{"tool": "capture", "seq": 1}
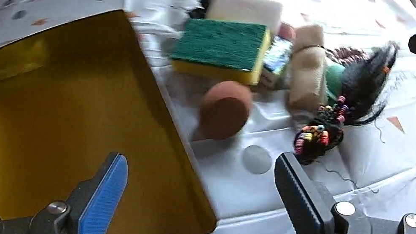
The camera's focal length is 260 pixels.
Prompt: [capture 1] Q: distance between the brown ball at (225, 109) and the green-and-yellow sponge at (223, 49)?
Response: approximately 0.075 m

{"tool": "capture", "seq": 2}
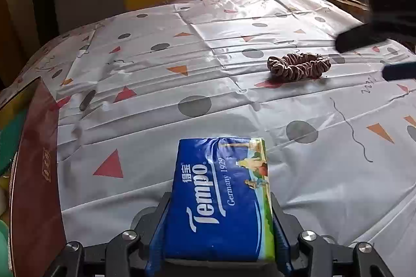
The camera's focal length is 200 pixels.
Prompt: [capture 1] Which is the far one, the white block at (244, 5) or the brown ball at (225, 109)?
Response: the white block

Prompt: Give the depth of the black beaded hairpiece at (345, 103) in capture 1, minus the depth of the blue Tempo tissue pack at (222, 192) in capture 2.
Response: 0.152 m

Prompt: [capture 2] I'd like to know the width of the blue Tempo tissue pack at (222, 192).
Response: approximately 0.049 m

